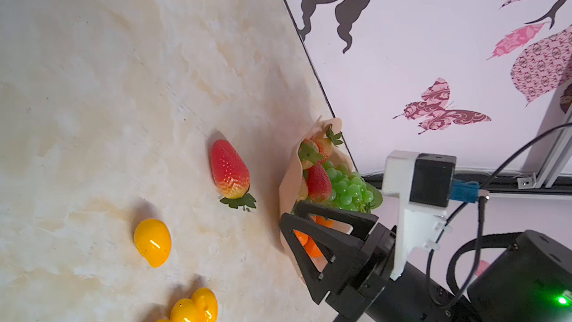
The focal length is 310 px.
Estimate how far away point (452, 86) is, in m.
0.609
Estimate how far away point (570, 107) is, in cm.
57.1
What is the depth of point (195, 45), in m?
0.291
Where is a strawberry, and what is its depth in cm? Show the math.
Position in the image: (231, 175)
Endpoints: (222, 139), (238, 207)
Size in the image = √((238 - 222)² + (207 - 139)²) = 70 px
Actual size ≈ 6.8 cm
Depth = focal length · actual size / size in the image = 310 · 6.8 / 70 = 30.1 cm
